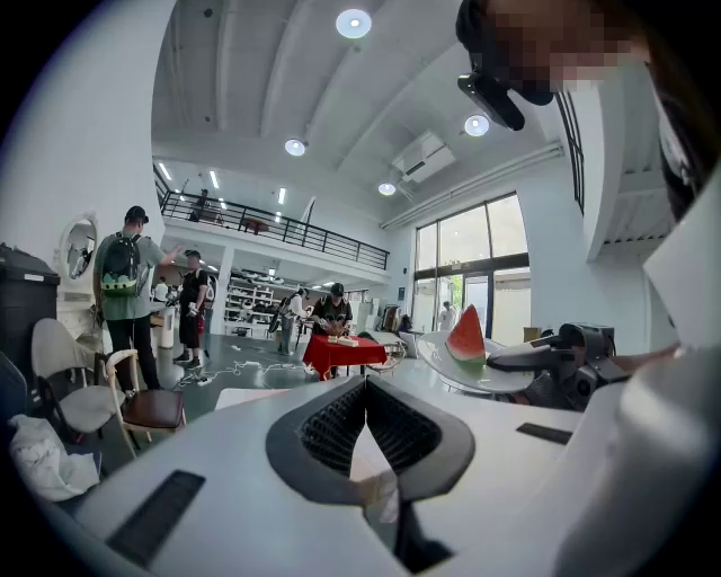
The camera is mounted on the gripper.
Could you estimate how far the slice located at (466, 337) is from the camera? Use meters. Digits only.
0.17
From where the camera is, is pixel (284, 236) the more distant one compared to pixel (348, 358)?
Yes.
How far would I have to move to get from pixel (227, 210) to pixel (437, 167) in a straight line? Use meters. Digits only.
6.01
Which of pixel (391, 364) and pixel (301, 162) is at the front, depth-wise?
pixel (391, 364)
